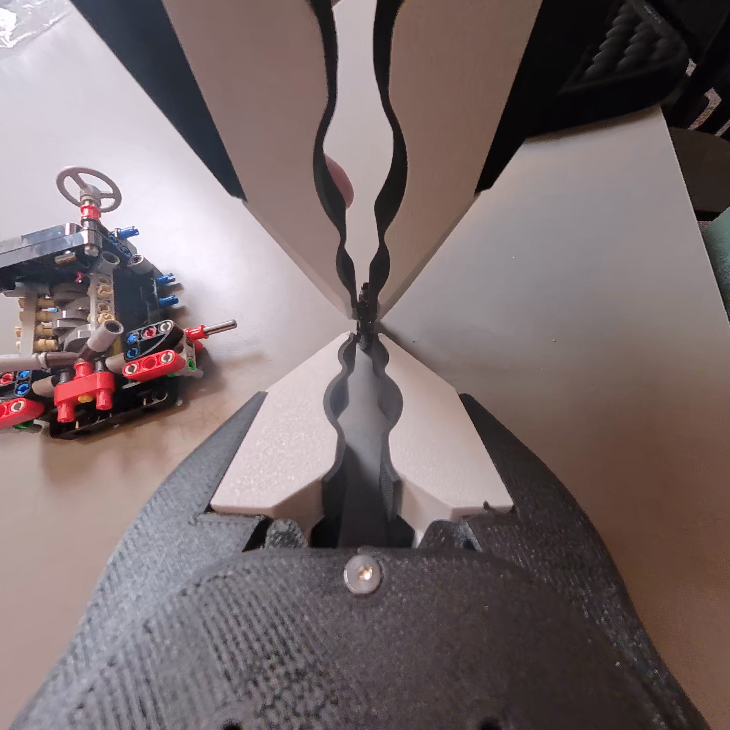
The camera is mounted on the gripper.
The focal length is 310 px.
**What is the true 3D distance from point (518, 312) to point (111, 539)? No need to be exact.**
22 cm or so.

**Looking at this photo, is point (59, 100) farther from the camera than point (111, 539)? Write 1 for yes and 0 for no.**
1

**what is distance between point (274, 553) and point (59, 100)
No need to be exact.**
The distance is about 38 cm.

**How far away from the viewer does point (274, 553) sit? No need to be exact.**
Estimated at 5 cm.

**What's the 3D distance point (452, 224) to point (37, 5)? No need to be exact.**
Around 48 cm.

**Find the depth of point (37, 5). No need to be exact.**
Point (37, 5) sits about 28 cm away.

**What's the front-to-back distance from point (452, 224) to point (110, 441), relative to the camera? No need to be exact.**
Looks like 6 cm.

**quick q: point (518, 312) under 8 cm from the cam? Write 1 for yes and 0 for no.**
0

